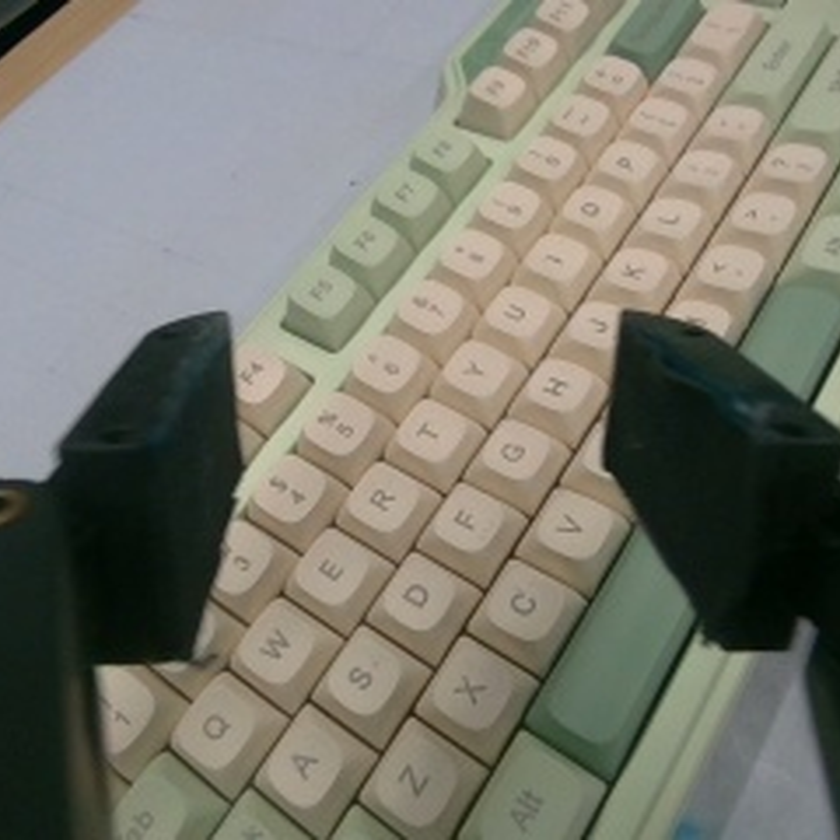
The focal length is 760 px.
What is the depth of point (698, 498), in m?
0.09
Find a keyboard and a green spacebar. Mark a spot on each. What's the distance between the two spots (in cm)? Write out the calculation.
Keyboard: at (698, 162), depth ≈ 19.7 cm
Green spacebar: at (593, 705), depth ≈ 13.6 cm
Gap across the image ≈ 12.6 cm
Depth gap = 19.7 - 13.6 = 6.1 cm
Straight-line distance = √(gap across the image² + depth gap²) = √(12.6² + 6.1²) = 14.0 cm
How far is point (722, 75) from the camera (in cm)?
21.5
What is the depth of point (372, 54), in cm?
31.7
